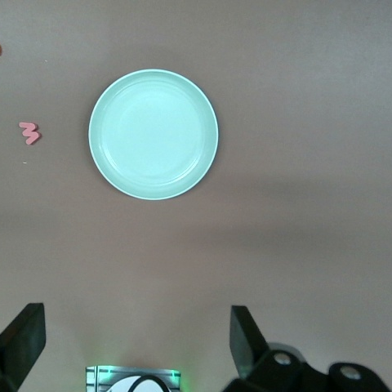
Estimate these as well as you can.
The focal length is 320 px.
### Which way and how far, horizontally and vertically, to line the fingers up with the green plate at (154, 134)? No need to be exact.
0cm right / 12cm up

